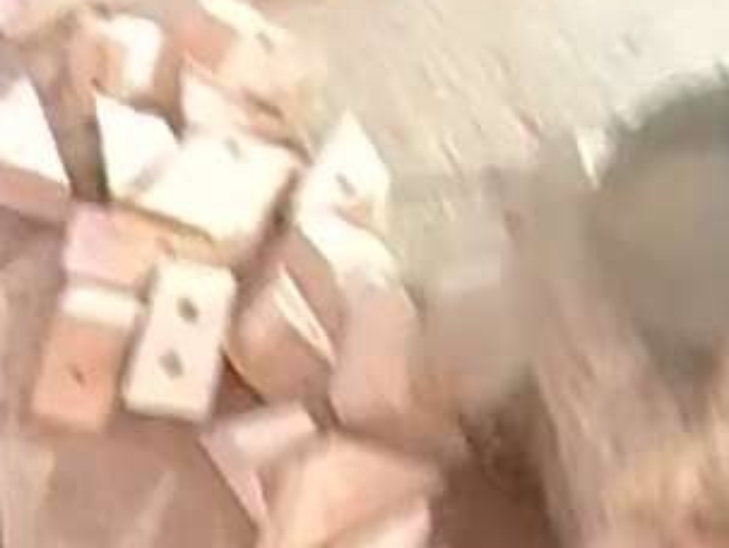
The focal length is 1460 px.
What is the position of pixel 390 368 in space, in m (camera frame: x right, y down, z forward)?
(0.012, 0.042, 0.645)

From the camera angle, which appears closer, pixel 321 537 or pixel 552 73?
pixel 321 537

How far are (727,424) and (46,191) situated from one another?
0.383 m

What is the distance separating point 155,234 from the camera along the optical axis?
2.291 feet

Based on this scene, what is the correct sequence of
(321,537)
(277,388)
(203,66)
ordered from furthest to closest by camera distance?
(203,66)
(277,388)
(321,537)

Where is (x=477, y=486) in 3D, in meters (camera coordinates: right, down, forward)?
(0.051, 0.097, 0.667)

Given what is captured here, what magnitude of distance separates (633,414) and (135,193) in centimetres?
30.8

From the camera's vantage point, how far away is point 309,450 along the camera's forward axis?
0.619 m

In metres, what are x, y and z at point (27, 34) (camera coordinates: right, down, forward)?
(-0.207, -0.147, 0.886)

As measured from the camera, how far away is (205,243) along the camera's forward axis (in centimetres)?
69.8

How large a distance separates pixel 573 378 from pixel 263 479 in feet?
0.536

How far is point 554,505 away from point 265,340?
149 mm

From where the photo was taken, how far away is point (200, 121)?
78.1 centimetres

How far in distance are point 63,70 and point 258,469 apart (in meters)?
0.353

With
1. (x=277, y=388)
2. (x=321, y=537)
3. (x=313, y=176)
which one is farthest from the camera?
(x=313, y=176)

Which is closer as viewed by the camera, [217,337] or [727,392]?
[727,392]

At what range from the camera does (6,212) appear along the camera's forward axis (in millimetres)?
772

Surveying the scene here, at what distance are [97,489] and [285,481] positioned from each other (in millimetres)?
87

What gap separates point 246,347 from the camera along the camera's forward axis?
0.667 m

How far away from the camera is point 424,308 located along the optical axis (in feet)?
2.311

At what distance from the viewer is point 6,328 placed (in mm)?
698

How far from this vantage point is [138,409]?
636 millimetres

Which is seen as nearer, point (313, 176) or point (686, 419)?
point (686, 419)
